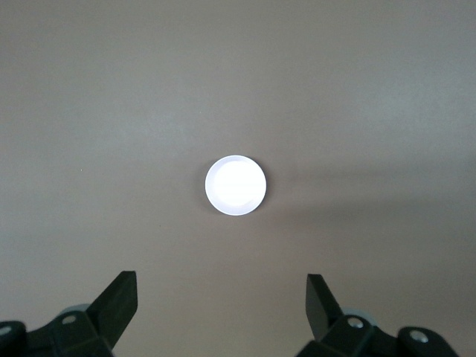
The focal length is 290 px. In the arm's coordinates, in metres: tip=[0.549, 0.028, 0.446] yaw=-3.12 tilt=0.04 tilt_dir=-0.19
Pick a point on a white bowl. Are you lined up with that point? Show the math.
White bowl: pixel (236, 185)
Where the gripper would land: (244, 194)
Offset right in the image ≈ -0.017 m
Offset up in the image ≈ 0.019 m
Image right, in the arm's axes = (cos(yaw), sin(yaw)) = (cos(-3.12), sin(-3.12)) = (-1.000, -0.022)
Image up, in the arm's axes = (-sin(yaw), cos(yaw)) = (0.022, -1.000)
Move = offset right * image right + offset up * image up = -0.017 * (-1.000, -0.022) + 0.019 * (0.022, -1.000) = (0.017, -0.019) m
New position = tip + move = (0.549, 0.028) + (0.017, -0.019) = (0.566, 0.009) m
Distance to move = sqrt(0.017^2 + (-0.019)^2) = 0.025 m
Lined up (within 0.02 m)? 0.025 >= 0.02, so no
